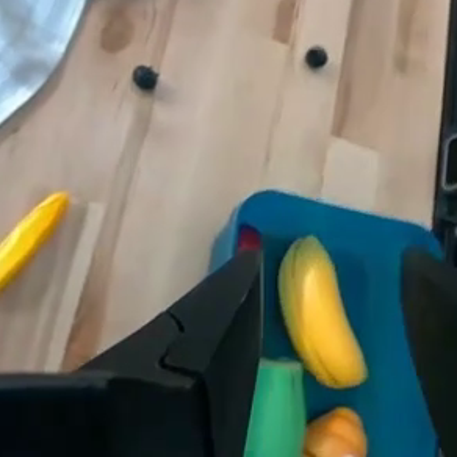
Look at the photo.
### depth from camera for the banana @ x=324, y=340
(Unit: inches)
Roughly 11.5 inches.

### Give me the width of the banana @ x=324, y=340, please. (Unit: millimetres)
I'd say 36 millimetres.

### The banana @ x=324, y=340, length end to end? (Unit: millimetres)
Probably 88 millimetres.

